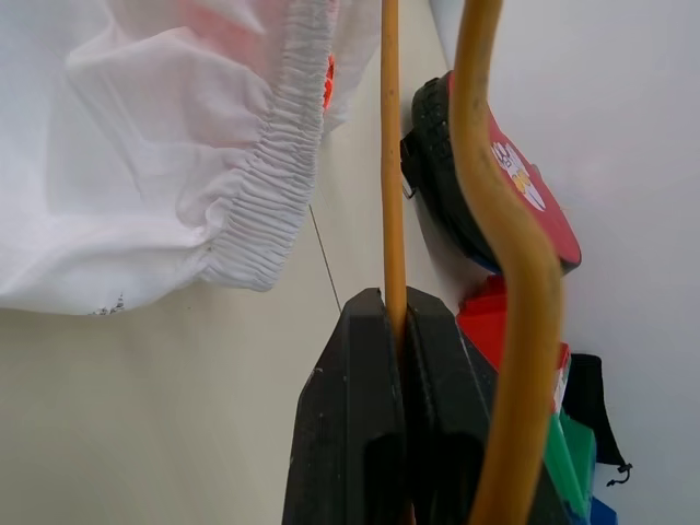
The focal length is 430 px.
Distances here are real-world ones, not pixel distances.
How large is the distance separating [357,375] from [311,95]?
7.8 centimetres

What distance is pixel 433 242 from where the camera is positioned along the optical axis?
460mm

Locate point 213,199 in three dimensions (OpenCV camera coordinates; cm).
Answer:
(-3.6, -1.7, 11.8)

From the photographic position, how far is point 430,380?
0.205ft

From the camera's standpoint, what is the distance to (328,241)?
1.017ft

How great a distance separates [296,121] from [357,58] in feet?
0.521

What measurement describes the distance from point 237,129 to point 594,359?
627 mm

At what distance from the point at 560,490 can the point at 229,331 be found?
43.3 cm

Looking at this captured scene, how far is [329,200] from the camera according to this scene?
1.057 feet

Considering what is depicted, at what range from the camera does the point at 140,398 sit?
0.558ft

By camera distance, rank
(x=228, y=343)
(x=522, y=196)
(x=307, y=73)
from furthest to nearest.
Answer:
(x=522, y=196), (x=228, y=343), (x=307, y=73)

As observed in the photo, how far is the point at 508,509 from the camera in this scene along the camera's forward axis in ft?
0.177

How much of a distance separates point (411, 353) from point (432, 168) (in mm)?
371

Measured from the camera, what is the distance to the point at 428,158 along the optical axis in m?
0.422

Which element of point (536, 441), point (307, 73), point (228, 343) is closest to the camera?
point (536, 441)

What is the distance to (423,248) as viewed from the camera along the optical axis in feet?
1.435

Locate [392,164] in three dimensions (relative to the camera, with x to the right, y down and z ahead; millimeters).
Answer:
(9, -19, 87)

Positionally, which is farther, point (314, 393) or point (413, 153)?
point (413, 153)

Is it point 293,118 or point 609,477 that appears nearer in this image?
point 293,118

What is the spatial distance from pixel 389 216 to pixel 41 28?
0.424ft

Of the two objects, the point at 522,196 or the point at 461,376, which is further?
the point at 522,196

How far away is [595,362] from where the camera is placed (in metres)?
0.590

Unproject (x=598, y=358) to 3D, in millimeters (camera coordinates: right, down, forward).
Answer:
(349, 135, 590)
